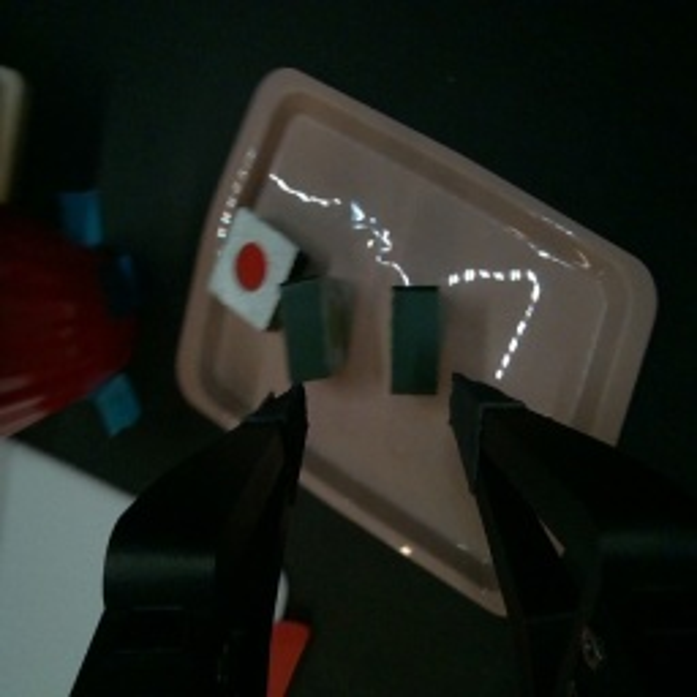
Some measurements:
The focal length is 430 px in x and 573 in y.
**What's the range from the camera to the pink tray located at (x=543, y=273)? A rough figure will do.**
about 9 inches

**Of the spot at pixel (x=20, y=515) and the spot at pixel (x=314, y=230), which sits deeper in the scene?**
the spot at pixel (x=20, y=515)

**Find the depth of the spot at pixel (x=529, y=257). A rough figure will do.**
about 9 inches

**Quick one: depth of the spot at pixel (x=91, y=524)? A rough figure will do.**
about 12 inches

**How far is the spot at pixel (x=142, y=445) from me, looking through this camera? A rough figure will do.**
about 12 inches

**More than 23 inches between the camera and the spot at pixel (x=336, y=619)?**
nope

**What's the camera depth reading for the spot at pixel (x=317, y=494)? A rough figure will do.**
about 10 inches

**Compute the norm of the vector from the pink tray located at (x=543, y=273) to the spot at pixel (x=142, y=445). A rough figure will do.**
about 11 inches

